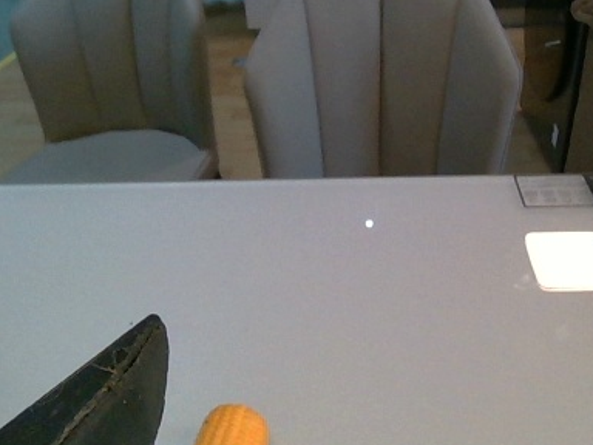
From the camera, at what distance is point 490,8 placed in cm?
98.7

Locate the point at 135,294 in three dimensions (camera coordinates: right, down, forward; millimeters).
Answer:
(-167, 75, 672)

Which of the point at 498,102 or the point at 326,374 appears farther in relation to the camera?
the point at 498,102

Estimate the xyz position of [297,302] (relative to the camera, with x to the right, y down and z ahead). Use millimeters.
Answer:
(2, 81, 639)

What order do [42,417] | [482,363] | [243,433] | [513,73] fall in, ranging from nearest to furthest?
[42,417] < [243,433] < [482,363] < [513,73]

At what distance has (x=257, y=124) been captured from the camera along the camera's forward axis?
3.434 feet

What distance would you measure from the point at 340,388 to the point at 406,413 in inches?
2.41

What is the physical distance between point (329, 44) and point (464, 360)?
658 mm

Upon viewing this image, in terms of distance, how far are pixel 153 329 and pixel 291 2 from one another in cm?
100.3

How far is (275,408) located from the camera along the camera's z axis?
514 millimetres

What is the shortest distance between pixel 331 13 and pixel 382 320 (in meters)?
0.616

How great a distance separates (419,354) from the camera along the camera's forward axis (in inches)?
22.12

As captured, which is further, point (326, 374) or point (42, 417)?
point (326, 374)

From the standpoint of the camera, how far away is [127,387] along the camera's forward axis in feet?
0.289

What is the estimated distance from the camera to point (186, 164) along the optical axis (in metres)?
1.435

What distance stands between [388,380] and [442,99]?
64.2 centimetres

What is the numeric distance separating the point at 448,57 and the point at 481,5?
0.328ft

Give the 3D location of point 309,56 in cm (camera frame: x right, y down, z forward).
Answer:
(2.4, -28.3, 104.6)

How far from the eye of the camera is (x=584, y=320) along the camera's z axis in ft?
1.906

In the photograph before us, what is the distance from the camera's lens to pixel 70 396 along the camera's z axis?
83 millimetres

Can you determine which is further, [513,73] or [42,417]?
[513,73]

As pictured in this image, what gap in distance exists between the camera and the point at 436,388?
52.6 centimetres

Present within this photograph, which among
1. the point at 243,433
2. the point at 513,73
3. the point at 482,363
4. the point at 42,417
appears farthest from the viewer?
the point at 513,73
